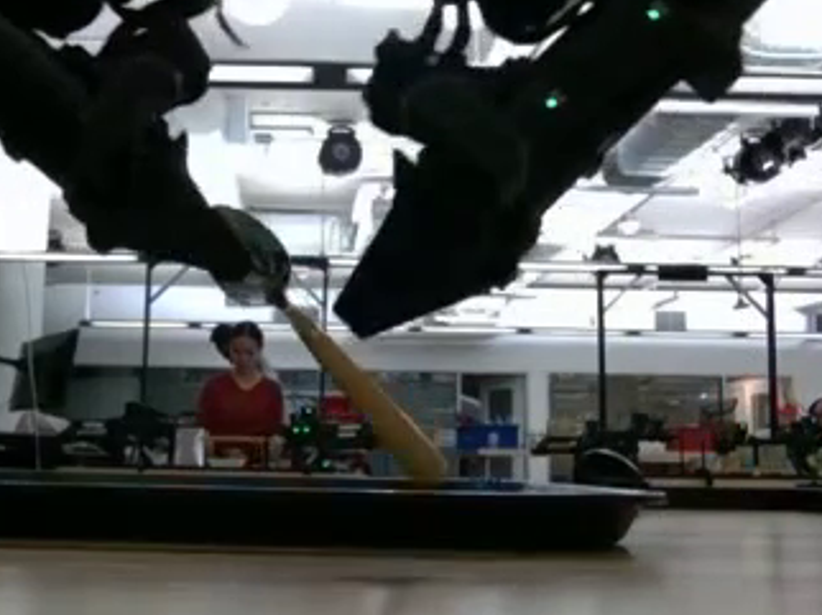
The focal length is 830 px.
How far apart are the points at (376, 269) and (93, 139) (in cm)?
13.8
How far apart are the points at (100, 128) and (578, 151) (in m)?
0.22
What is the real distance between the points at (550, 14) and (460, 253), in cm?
13.1
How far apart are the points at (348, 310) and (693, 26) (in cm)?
20.0
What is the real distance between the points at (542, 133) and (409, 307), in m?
0.11
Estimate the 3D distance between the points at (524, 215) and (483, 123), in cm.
8.6
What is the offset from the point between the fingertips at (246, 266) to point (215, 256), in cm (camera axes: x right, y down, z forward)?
-1.6, -0.4, -1.2
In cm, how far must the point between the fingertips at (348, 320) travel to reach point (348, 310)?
2.4
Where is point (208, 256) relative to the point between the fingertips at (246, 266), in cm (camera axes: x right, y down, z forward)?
-2.0, -0.4, -1.3
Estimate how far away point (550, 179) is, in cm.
38.6
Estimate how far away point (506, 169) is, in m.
0.32
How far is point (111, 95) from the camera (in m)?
0.36
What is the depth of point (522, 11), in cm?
39.5
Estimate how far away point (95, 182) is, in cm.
38.5
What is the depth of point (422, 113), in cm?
32.5
